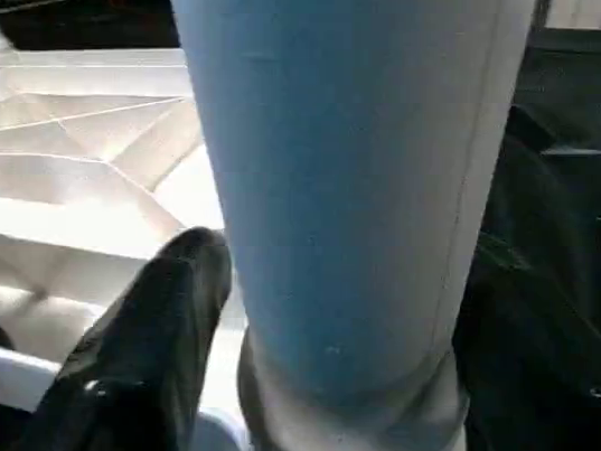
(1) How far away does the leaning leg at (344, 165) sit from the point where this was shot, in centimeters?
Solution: Maybe 4.8 cm.
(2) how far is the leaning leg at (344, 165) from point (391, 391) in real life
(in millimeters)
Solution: Around 43 mm.
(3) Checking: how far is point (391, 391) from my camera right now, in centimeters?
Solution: Roughly 7.3 cm from the viewpoint.
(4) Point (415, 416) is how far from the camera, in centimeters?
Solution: I'd say 8.0 cm.
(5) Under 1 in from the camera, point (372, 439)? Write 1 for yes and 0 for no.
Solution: 0
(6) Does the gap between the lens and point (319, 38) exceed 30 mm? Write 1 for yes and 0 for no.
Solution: 1
